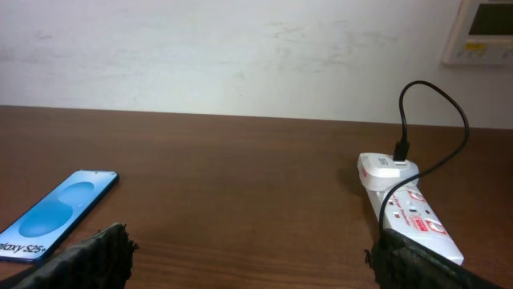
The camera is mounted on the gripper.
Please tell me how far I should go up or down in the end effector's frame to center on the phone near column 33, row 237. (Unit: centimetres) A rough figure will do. Shift 15 centimetres down.
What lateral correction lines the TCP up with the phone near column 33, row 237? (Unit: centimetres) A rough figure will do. Roughly 25 centimetres left for the phone near column 33, row 237.
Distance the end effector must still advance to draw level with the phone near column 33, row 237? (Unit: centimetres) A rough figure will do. 15 centimetres in the pointing direction.
